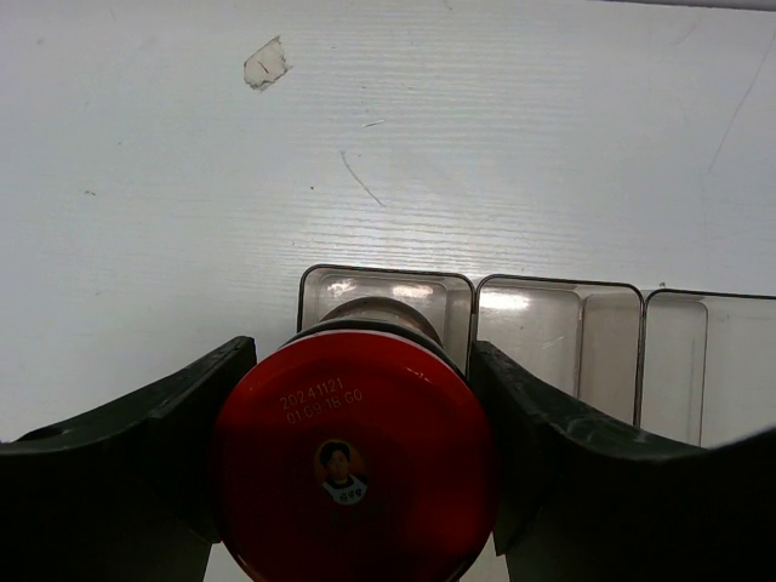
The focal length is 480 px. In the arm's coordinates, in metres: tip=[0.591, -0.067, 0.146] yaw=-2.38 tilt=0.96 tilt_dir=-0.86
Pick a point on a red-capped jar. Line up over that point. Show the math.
Red-capped jar: pixel (354, 454)
Spot straight below the gripper: (361, 349)
Offset right in the image ≈ -0.002 m
Offset up in the image ≈ -0.020 m
Image right, in the arm's axes = (cos(yaw), sin(yaw)) = (cos(-2.38), sin(-2.38)) = (-0.724, -0.690)
Image up, in the arm's axes = (-sin(yaw), cos(yaw)) = (0.690, -0.724)
Move = offset right × image right + offset up × image up = -0.002 × (-0.724, -0.690) + (-0.020) × (0.690, -0.724) = (-0.012, 0.016) m
New position = tip + move = (0.591, -0.067) + (-0.012, 0.016) = (0.579, -0.051) m
Length of the move = √((-0.012)² + 0.016²) = 0.02000 m
Lined up before the move (within 0.02 m)? 0.02000 ≥ 0.02, so no
